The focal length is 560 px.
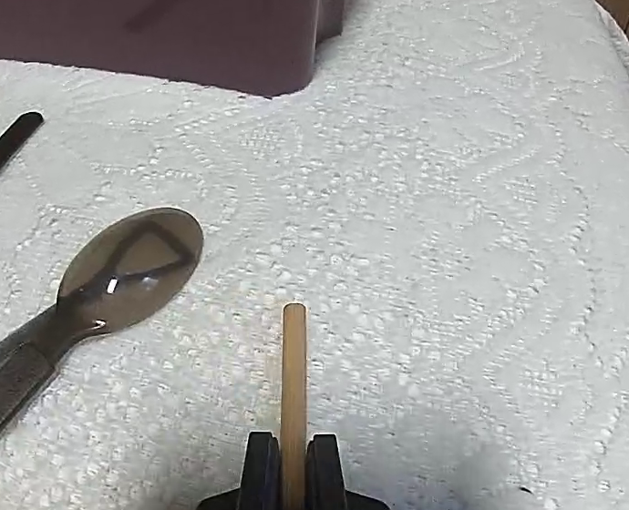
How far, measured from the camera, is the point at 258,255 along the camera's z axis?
0.545 feet

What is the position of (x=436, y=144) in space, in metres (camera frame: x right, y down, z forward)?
(0.045, -0.042, 0.205)

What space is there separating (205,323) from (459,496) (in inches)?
3.16

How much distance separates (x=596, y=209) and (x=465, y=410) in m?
0.101

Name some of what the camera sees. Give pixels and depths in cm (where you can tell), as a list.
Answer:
- white lace-patterned cloth [478, 195]
- loose round wooden chopstick [293, 379]: 14.0 cm

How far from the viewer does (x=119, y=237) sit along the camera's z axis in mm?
166

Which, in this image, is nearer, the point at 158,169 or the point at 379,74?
the point at 158,169

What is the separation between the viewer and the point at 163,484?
0.396 feet

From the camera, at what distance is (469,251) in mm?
171

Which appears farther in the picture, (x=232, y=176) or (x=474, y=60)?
(x=474, y=60)

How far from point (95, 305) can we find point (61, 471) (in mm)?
48

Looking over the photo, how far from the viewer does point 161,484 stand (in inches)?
4.75

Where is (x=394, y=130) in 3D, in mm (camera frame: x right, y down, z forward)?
(30, -47, 208)

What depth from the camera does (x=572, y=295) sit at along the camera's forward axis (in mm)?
163

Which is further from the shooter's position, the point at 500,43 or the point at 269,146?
the point at 500,43

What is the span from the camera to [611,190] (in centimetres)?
19.6

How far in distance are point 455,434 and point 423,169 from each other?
97 millimetres

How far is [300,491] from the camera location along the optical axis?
12.1cm
